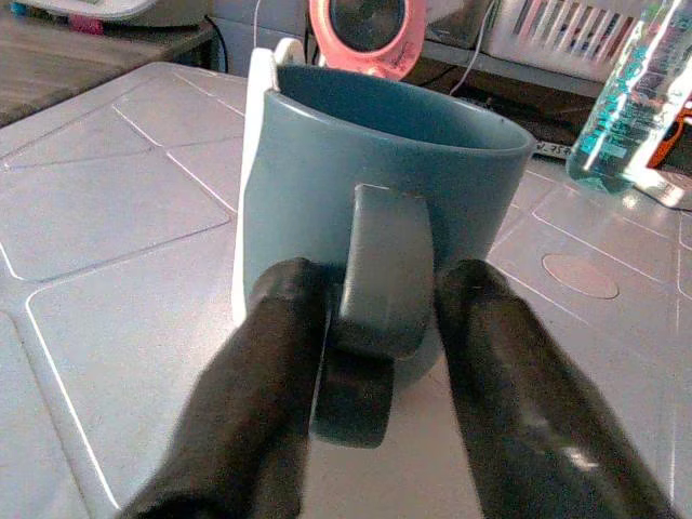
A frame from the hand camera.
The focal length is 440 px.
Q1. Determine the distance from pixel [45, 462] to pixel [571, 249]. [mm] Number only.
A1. 293

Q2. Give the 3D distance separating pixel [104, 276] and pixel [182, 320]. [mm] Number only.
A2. 40

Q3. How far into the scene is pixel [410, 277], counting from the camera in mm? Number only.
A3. 80

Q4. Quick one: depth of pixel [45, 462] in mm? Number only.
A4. 106

